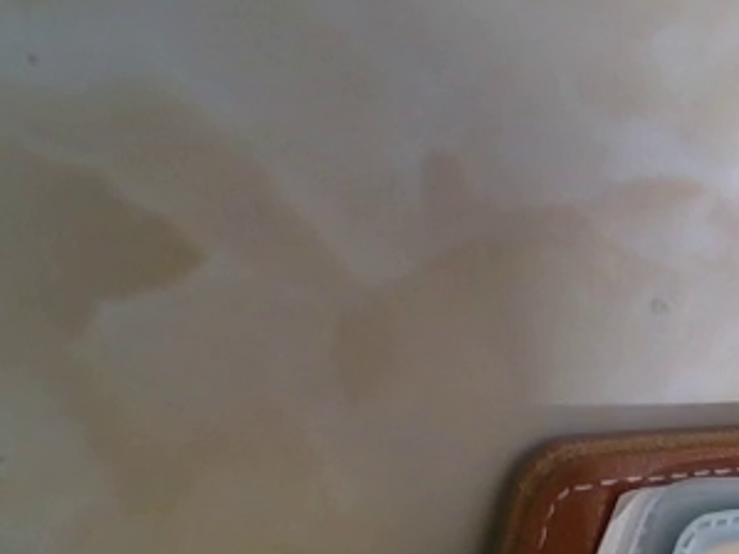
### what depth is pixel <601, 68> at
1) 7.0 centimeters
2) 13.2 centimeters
1)

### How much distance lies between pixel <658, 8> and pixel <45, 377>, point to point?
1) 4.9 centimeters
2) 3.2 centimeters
1)

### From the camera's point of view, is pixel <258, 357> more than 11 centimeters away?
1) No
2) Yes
1)

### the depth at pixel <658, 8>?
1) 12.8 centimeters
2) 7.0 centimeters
2)

